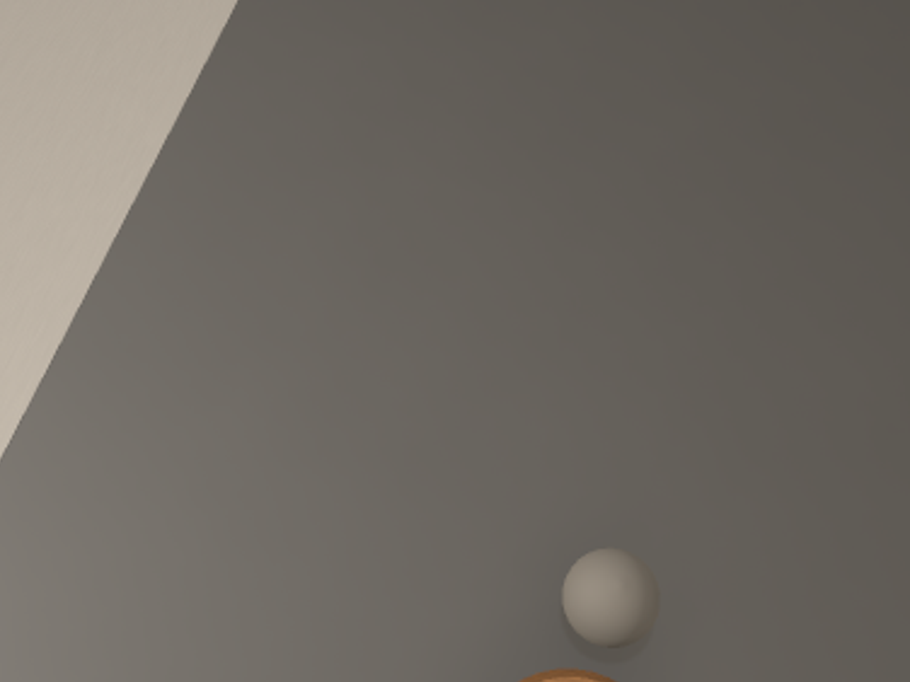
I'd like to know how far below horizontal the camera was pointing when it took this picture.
61°
